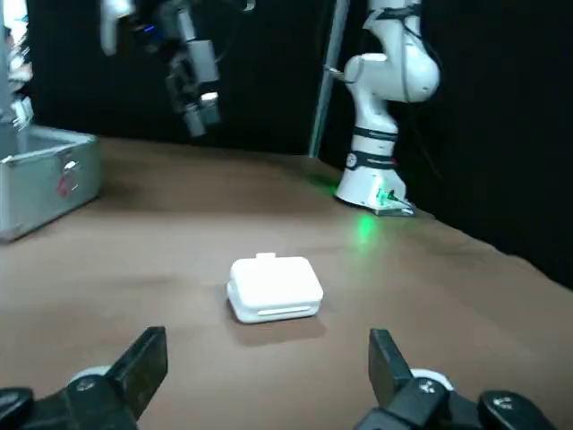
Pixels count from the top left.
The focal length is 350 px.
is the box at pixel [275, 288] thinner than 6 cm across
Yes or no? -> No.
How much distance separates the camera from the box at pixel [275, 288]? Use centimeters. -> 41.4 cm.
